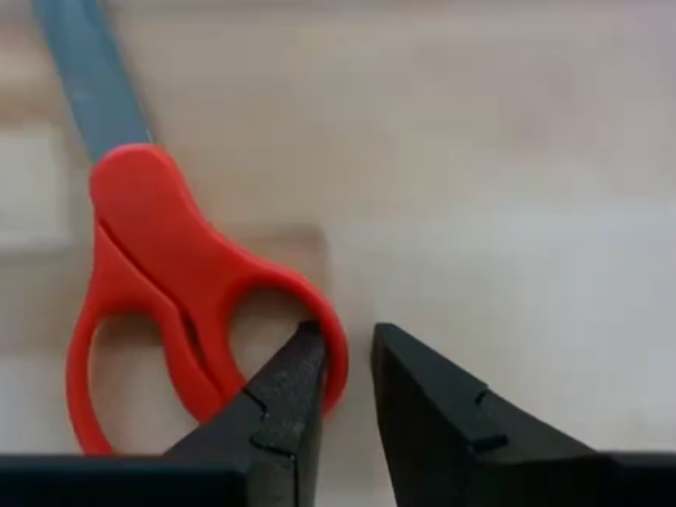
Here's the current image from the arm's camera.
### Estimate how far from the lens the grey blade seen at (102, 85) is.
10.0 cm.

### What distance separates point (145, 375) from the camera?
10.6 cm.

### Point (38, 67): more than 24 cm from the lens or not? Write 1 for yes and 0 for no.
0

### What's the distance from my viewpoint to point (327, 181)?
10.8 cm.

### Distance of point (361, 156) from the lens?
10.9 cm.

### Guess how far point (625, 86) is from the lens.
11.3 cm.

### At what distance from the camera does point (227, 60) appear?
10.2 cm.

### Estimate the true distance between point (38, 67) and point (145, 375).
6.7 cm.

